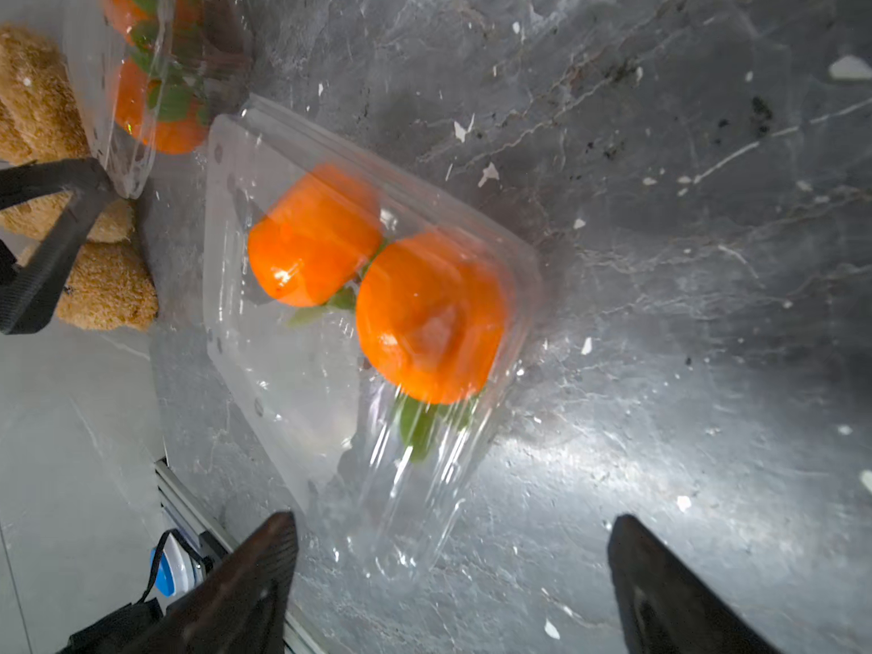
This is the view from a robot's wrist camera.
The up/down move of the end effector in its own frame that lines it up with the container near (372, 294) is 0.031 m up.
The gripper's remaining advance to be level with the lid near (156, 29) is 0.207 m.
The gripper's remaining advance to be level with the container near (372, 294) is 0.067 m.
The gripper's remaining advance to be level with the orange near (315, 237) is 0.094 m.
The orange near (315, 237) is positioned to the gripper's left.
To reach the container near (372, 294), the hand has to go left.
